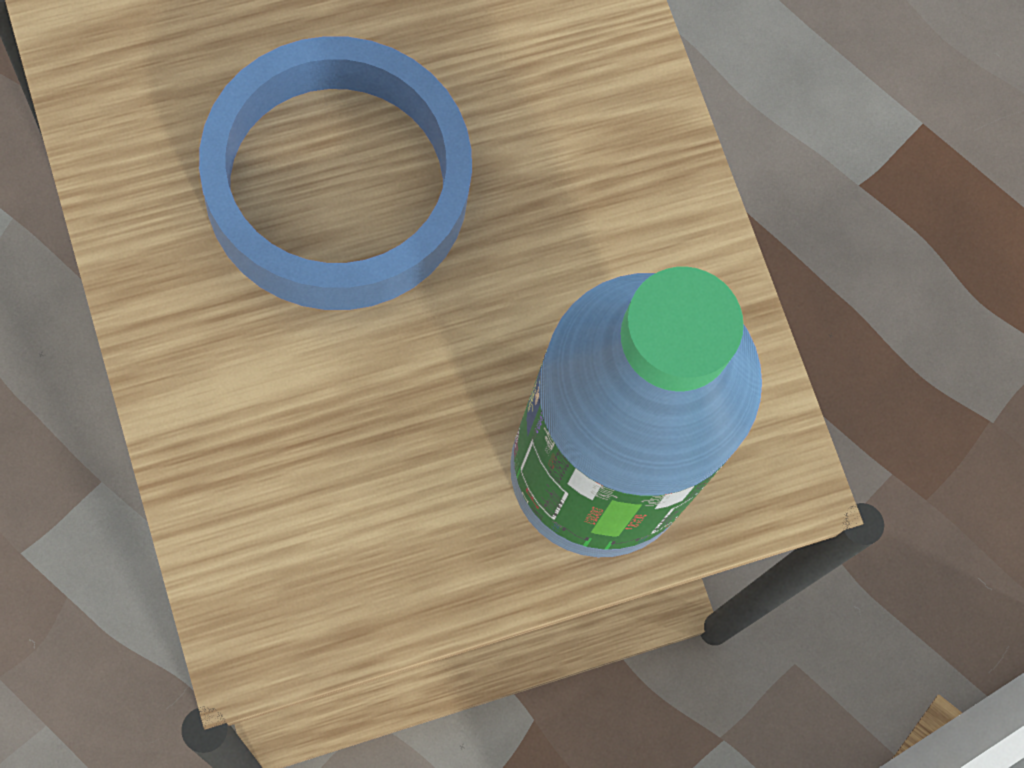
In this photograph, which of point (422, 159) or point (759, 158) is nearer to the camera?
point (422, 159)

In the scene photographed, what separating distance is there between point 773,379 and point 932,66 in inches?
15.86

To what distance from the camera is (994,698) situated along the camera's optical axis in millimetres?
838

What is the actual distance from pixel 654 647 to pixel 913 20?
1.248ft

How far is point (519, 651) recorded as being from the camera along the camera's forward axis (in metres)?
0.841

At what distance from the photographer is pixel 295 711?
82.4 cm

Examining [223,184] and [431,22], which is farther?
[431,22]

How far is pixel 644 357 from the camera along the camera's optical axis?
0.446 metres

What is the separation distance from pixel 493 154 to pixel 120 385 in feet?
0.514

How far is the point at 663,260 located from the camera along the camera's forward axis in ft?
2.070

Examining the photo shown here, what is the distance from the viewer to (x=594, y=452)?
487 mm

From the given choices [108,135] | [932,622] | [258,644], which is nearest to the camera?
[258,644]

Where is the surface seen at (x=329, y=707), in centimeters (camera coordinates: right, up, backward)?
(-8.6, -15.2, -82.6)

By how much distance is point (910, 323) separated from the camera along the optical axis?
0.917m

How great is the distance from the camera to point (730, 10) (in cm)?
95.8

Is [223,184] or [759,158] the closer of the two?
[223,184]

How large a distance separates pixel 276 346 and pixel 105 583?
0.282m

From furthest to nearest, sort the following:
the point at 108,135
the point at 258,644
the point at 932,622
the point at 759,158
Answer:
1. the point at 759,158
2. the point at 932,622
3. the point at 108,135
4. the point at 258,644

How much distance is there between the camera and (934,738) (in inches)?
32.60

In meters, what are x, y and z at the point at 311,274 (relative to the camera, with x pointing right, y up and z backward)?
(-0.068, 0.037, -0.593)

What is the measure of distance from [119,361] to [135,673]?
0.275 m

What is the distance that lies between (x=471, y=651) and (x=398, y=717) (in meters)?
0.046

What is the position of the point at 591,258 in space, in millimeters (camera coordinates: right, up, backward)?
(28, 45, -629)
